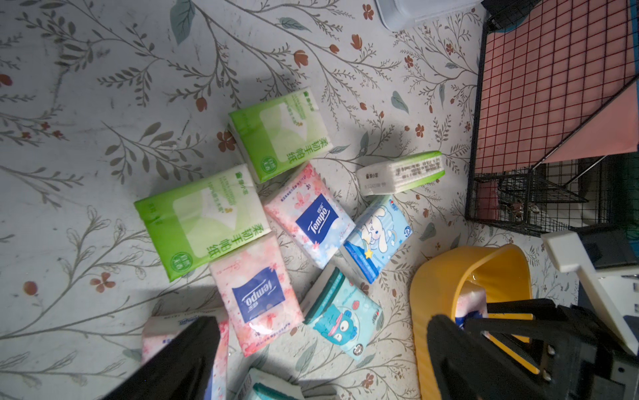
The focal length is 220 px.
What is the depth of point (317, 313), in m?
0.193
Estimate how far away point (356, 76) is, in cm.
24.6
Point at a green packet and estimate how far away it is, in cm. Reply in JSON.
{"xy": [207, 217], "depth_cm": 15.3}
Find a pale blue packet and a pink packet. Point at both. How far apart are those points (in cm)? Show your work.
Pale blue packet: pixel (340, 311), depth ≈ 20.2 cm
Pink packet: pixel (249, 274), depth ≈ 16.5 cm
Gap in the image plane ≈ 8.3 cm
Depth gap = 20.2 - 16.5 = 3.7 cm
Straight-line distance = sqrt(gap in the image plane^2 + depth gap^2) = sqrt(8.3^2 + 3.7^2) = 9.1 cm
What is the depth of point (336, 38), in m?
0.235
